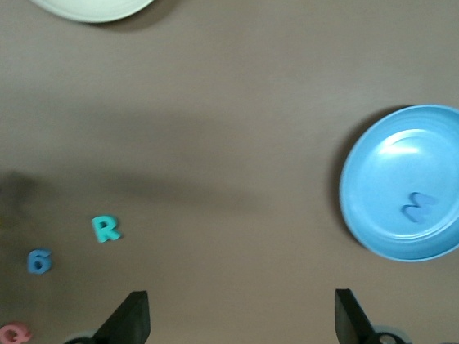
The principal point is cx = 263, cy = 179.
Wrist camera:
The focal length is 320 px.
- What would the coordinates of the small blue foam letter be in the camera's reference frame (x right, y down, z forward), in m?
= (-0.205, 0.057, 0.404)
